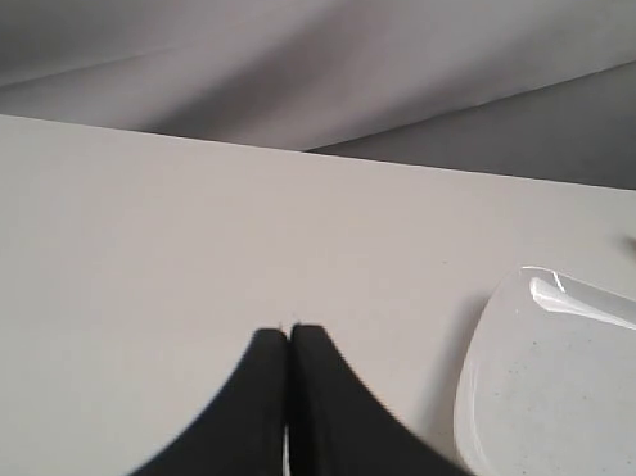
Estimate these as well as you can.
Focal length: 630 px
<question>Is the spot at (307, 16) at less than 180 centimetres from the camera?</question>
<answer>Yes.</answer>
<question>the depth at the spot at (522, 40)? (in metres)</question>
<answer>Approximately 0.737 metres.</answer>
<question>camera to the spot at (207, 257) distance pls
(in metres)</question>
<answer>Approximately 0.464 metres.</answer>
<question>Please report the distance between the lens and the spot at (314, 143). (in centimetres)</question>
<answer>Approximately 80.0 centimetres.</answer>
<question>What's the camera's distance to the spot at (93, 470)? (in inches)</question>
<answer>Approximately 12.0 inches.</answer>
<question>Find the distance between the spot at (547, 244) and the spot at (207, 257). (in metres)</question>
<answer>Approximately 0.283 metres.</answer>
